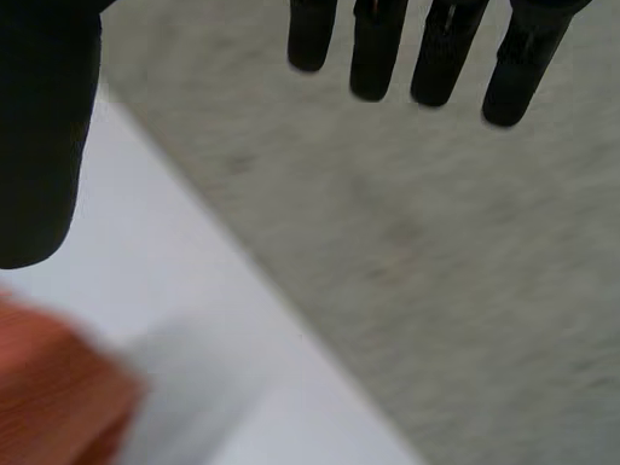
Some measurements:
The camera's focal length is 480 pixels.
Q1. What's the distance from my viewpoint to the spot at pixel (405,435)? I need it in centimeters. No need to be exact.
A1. 55 centimeters

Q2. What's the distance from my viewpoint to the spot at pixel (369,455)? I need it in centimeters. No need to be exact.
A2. 46 centimeters

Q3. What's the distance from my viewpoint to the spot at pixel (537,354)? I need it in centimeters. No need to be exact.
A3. 50 centimeters

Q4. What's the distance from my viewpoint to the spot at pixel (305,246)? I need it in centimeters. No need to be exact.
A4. 55 centimeters

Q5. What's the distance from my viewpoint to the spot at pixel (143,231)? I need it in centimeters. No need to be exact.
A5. 45 centimeters

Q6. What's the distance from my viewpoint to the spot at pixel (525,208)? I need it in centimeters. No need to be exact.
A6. 48 centimeters

